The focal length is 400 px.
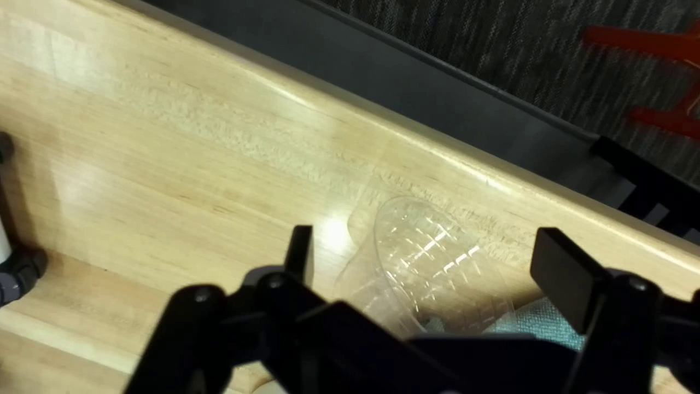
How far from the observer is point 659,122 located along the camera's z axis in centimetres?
111.5

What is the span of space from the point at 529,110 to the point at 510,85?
92 mm

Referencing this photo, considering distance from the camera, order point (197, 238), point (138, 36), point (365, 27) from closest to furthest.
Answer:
point (138, 36), point (197, 238), point (365, 27)

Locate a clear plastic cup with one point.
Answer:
(437, 241)

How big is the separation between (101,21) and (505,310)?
301 mm

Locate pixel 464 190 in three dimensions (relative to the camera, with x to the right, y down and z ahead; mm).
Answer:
(70, -5, 248)

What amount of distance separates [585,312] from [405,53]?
1079mm

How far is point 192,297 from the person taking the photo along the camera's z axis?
0.103 metres

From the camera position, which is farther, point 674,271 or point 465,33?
point 465,33

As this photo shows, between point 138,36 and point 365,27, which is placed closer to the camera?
point 138,36

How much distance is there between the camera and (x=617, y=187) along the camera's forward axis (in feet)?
4.050

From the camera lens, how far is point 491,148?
1206 mm

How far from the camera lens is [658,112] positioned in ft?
3.694

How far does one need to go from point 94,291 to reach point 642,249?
393mm

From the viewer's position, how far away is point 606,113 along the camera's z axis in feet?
3.824

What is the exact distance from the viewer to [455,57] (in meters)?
1.122

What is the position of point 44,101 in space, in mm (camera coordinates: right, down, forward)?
(-187, -59, 245)

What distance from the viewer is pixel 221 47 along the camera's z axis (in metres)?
0.227
